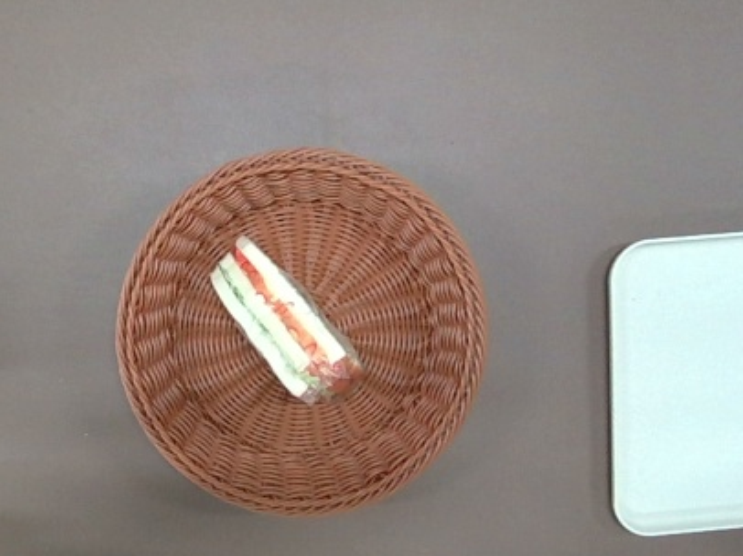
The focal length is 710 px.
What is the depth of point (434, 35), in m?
0.585
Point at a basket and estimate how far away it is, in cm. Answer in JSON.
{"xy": [172, 428], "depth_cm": 58.9}
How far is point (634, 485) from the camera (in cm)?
63.6
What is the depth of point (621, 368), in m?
0.621
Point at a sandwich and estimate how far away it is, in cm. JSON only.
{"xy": [282, 319], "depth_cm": 51.4}
